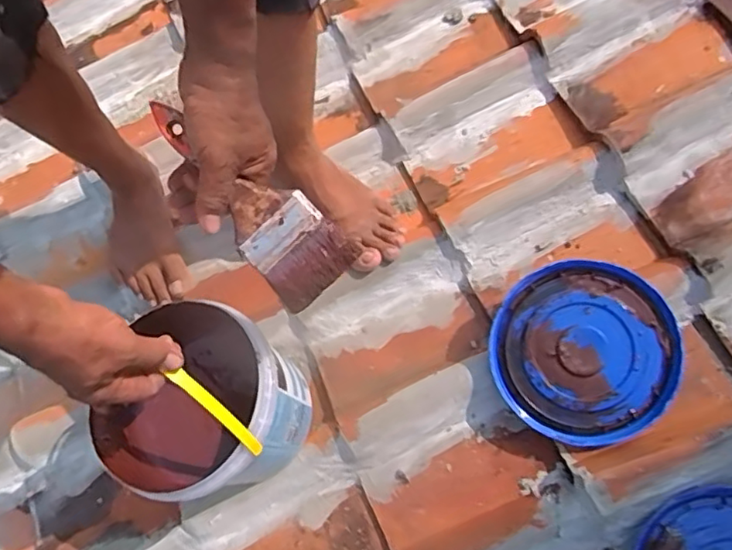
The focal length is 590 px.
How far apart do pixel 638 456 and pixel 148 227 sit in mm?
697

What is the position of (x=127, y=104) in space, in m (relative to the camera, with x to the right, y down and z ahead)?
(-0.410, -0.293, 1.021)

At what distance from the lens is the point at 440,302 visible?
796mm

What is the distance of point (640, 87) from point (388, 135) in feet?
1.129

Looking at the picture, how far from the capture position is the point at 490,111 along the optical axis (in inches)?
33.52

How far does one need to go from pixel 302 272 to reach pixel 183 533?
47.6 centimetres

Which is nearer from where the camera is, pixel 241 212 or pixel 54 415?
pixel 241 212

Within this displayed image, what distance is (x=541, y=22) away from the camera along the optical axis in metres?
0.841

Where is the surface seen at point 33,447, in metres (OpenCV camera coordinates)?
(-0.467, 0.242, 0.836)

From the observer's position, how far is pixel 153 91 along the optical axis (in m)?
1.027

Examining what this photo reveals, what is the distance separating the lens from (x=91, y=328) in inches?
17.43

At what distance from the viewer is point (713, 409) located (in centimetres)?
66.2

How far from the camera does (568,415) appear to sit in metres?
0.683

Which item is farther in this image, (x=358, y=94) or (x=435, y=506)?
(x=358, y=94)

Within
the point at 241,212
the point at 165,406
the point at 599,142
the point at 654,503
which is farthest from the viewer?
the point at 599,142

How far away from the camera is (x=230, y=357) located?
2.281 feet

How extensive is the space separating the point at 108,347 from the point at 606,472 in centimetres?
51.2

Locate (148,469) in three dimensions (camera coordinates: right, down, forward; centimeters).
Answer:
(-23.5, 21.1, 64.4)

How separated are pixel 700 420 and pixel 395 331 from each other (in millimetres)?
369

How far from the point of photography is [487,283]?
77.6 centimetres

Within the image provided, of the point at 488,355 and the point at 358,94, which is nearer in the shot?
the point at 488,355

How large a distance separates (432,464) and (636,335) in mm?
288

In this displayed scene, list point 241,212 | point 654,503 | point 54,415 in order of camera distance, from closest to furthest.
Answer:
point 241,212
point 654,503
point 54,415
